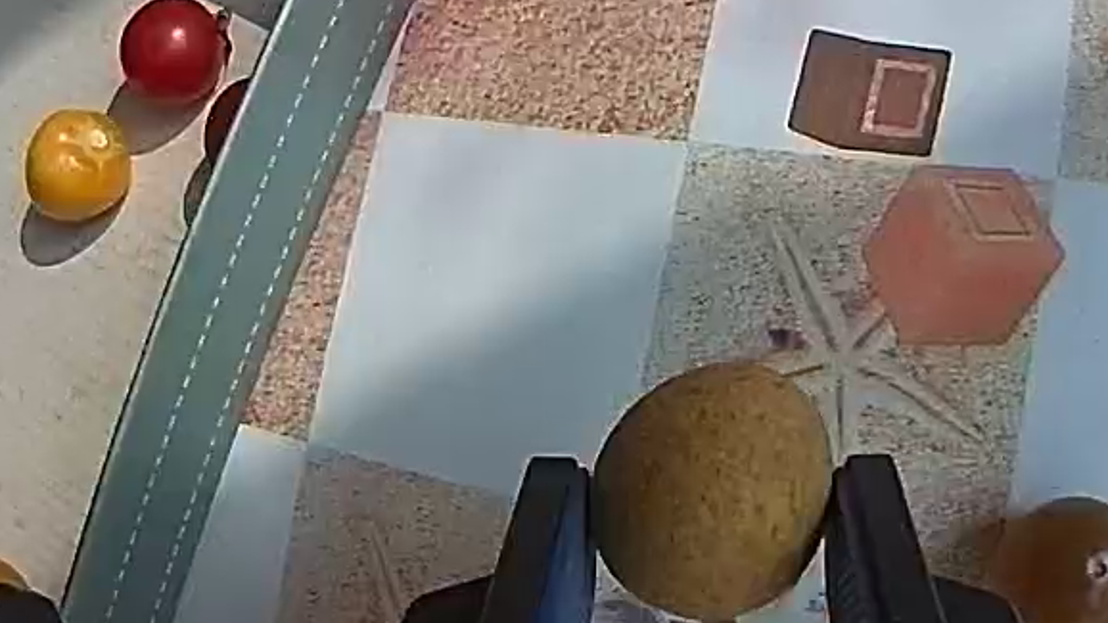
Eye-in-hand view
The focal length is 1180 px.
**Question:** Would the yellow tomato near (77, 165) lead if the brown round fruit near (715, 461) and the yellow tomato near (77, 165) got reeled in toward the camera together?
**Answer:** no

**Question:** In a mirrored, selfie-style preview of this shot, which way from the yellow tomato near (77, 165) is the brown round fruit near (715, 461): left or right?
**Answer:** left

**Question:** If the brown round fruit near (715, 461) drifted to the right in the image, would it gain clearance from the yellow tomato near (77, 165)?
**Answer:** yes

